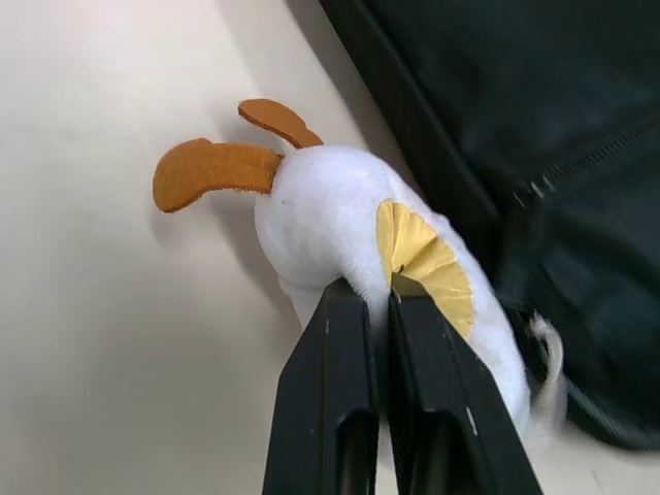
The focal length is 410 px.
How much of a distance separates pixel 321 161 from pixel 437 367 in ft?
0.185

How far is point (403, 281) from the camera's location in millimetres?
84

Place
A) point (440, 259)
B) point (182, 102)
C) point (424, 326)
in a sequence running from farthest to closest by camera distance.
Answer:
point (182, 102) → point (440, 259) → point (424, 326)

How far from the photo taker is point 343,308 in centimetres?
7.4

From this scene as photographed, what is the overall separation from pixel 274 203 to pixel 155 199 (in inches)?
1.87

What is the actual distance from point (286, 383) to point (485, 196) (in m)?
0.104

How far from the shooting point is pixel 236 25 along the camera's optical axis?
6.57 inches

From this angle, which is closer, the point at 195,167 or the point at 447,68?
the point at 195,167

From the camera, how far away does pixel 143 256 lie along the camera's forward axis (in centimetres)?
12.4

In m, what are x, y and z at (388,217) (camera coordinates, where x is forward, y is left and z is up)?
(0.093, -0.013, 0.007)

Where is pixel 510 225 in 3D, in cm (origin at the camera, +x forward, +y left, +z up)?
(13.6, -6.1, 0.7)

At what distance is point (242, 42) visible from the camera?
0.541 feet

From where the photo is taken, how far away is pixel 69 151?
0.431 feet

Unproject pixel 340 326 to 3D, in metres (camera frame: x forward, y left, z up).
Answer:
(0.070, -0.002, -0.014)

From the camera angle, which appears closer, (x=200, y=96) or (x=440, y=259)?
(x=440, y=259)

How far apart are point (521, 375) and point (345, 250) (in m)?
0.065

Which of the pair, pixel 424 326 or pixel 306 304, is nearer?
pixel 424 326

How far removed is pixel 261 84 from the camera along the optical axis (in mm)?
162

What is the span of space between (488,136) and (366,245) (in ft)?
0.311

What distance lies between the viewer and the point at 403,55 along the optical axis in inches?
6.54

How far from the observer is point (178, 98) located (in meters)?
0.149

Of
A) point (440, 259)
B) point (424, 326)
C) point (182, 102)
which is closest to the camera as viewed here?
point (424, 326)
